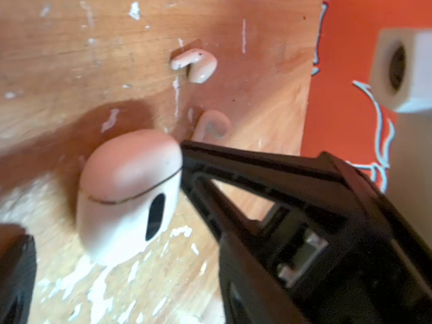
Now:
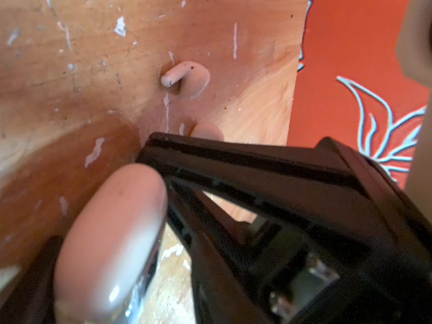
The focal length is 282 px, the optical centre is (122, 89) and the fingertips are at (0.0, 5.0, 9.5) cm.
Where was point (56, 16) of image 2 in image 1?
out of view
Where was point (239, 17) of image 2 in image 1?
[247, 14]
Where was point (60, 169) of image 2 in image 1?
[80, 131]
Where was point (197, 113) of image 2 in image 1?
[205, 100]
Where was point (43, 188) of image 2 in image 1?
[66, 145]
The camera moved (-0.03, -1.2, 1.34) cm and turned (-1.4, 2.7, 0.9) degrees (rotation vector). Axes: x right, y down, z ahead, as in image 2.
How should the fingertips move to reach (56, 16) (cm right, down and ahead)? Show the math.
Same point in image 1: out of view, so can't triangulate
Depth: about 8.0 cm
Right of the camera = (x - centre x) * depth / focal length = (56 - 122) * 8.0 / 282 = -1.9 cm
Down from the camera = (y - centre y) * depth / focal length = (16 - 89) * 8.0 / 282 = -2.1 cm
From the fingertips = (right, down, depth) - fingertips = (-1.9, -2.1, 8.0) - (0.0, 5.0, 9.5) = (-1.9, -7.1, -1.5) cm
Is that point where the fingertips would close? no
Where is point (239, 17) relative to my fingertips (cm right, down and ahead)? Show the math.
Same point in image 1: (247, 14)
Lens distortion: small
Without the rotation = (247, 14) rotated by (1.4, -2.7, -0.9) degrees = (231, 6)
Parallax in y = 6 - 17 = -11 px
Pixels from centre = 6 - 89 = -83 px
Depth = (focal length * move down - pixels from centre * move ahead) / parallax = (282 * (-1.2) - (-83) * 1.34) / (-11) = (-338.4 - (-111.22)) / (-11) = -227.18 / (-11) = 20.7 cm
Right of the camera: about 8.5 cm
Down from the camera: about -4.9 cm
From the fingertips = (right, down, depth) - fingertips = (8.5, -4.9, 20.7) - (0.0, 5.0, 9.5) = (8.5, -9.9, 11.2) cm
Is that point where the fingertips would close? no
